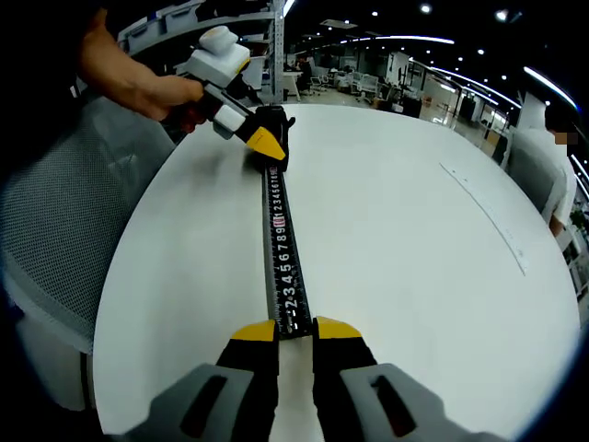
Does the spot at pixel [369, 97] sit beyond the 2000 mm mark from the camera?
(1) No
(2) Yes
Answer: (2)
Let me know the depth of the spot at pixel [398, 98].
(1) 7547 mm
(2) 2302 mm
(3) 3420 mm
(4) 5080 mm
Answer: (3)
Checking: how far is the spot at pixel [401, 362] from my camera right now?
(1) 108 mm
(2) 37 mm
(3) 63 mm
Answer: (1)
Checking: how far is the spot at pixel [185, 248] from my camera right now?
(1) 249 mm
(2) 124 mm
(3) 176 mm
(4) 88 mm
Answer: (3)
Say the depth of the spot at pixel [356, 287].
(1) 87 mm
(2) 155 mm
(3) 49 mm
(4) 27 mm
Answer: (2)
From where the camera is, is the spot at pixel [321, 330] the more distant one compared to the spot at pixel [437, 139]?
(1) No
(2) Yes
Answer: (1)
